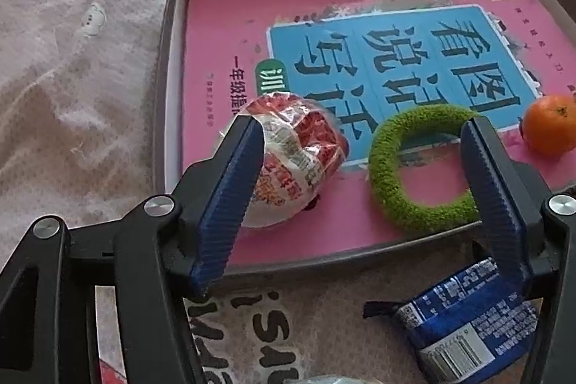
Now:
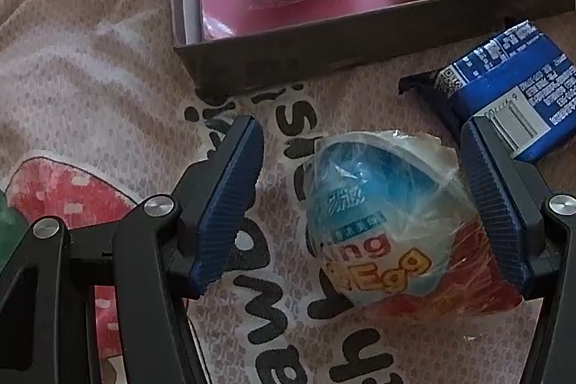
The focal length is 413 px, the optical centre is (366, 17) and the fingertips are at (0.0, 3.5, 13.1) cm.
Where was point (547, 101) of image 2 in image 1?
[496, 334]
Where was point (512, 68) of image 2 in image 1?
[468, 305]
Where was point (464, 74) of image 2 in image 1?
[422, 312]
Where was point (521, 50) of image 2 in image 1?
[479, 287]
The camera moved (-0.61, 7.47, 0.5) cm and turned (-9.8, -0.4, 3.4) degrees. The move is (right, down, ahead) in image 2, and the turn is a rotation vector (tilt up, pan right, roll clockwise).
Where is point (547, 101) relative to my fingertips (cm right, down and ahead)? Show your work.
In image 1: (496, 334)
Lens distortion: too large to triangulate
Depth ≈ 14.6 cm
Right of the camera ≈ 7.0 cm
Down from the camera ≈ 3.2 cm
Offset = (right, down, depth) - fingertips = (7.0, 3.2, 14.6) - (0.0, 3.5, 13.1) = (7.0, -0.3, 1.5) cm
Would closing now pinch that exact spot? no
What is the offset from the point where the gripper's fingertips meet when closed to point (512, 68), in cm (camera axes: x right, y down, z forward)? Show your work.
In image 1: (468, 305)
Lens distortion: too large to triangulate
Depth ≈ 15.4 cm
Right of the camera ≈ 5.7 cm
Down from the camera ≈ 2.0 cm
Offset = (right, down, depth) - fingertips = (5.7, 2.0, 15.4) - (0.0, 3.5, 13.1) = (5.7, -1.5, 2.3) cm
Would closing now pinch that exact spot? no
